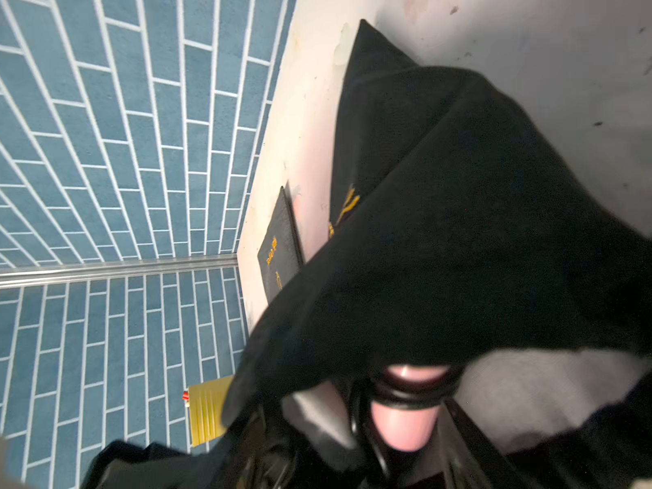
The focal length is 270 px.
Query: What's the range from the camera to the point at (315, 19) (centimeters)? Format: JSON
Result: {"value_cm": 31.7}
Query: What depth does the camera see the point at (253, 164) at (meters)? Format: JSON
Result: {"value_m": 0.614}
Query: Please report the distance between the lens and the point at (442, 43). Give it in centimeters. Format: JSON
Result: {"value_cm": 16.7}
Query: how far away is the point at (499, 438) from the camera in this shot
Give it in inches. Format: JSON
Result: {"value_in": 5.7}
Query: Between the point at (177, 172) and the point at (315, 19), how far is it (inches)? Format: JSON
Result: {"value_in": 15.9}
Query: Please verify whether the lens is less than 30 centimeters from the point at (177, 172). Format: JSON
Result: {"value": false}
